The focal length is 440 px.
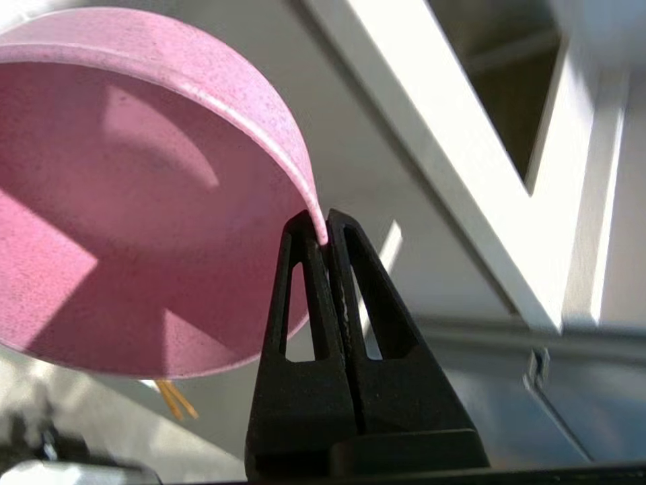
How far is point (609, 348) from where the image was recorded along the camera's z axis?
0.651 m

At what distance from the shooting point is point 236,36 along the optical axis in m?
0.497

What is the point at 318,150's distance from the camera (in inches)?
23.13

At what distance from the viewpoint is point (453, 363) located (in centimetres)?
79.4
